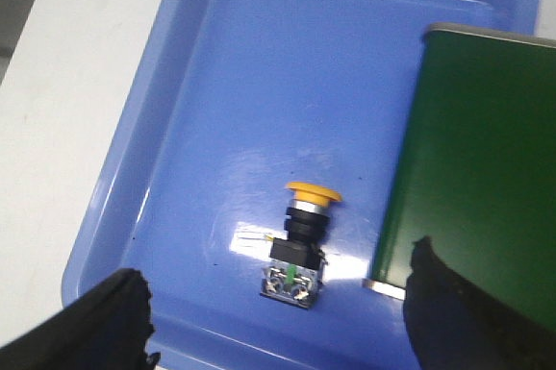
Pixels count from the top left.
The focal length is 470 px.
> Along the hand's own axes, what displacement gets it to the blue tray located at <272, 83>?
right: 0.1 cm, up: 2.3 cm, forward: 25.6 cm
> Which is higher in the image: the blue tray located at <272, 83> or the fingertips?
the blue tray located at <272, 83>
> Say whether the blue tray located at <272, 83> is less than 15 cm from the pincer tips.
no
